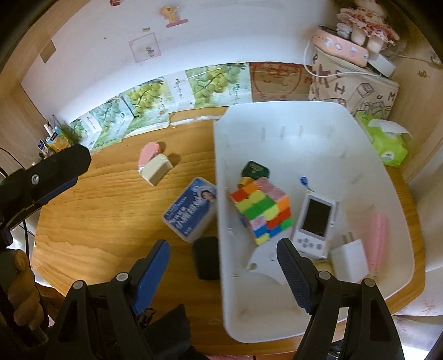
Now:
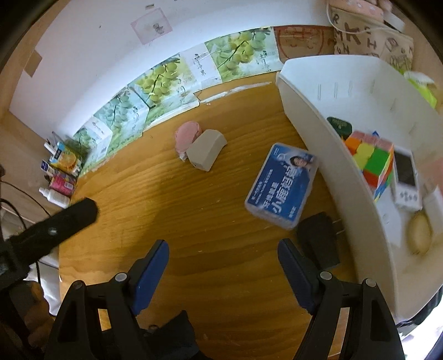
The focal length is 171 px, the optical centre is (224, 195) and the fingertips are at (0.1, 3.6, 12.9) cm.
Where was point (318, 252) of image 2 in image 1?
[201, 265]
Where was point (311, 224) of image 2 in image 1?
[202, 243]
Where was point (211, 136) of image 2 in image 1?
[160, 160]
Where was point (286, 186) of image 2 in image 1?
[190, 211]
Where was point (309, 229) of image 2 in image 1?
[200, 247]
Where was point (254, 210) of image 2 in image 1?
[167, 222]
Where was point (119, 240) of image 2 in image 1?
[86, 222]
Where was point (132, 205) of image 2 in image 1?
[100, 198]
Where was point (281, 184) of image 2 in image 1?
[187, 209]
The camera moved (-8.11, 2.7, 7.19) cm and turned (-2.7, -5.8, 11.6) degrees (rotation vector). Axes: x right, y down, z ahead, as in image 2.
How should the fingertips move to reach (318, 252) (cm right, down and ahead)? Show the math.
Same point in image 1: (201, 265)
Lens distortion: too large to triangulate
Estimated depth ≈ 14.1 cm
Right of the camera ≈ 9.1 cm
Down from the camera ≈ 5.6 cm
Offset = (right, down, depth) - fingertips = (9.1, 5.6, 14.1) - (0.1, 3.6, 12.9) = (9.0, 2.0, 1.2) cm
Between the fingers? no
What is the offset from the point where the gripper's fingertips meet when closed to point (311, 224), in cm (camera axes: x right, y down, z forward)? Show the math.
Same point in image 1: (202, 243)
Lens distortion: too large to triangulate
Estimated depth ≈ 15.3 cm
Right of the camera ≈ 8.7 cm
Down from the camera ≈ 2.9 cm
Offset = (right, down, depth) - fingertips = (8.7, 2.9, 15.3) - (0.1, 3.6, 12.9) = (8.6, -0.7, 2.4) cm
Between the fingers? no
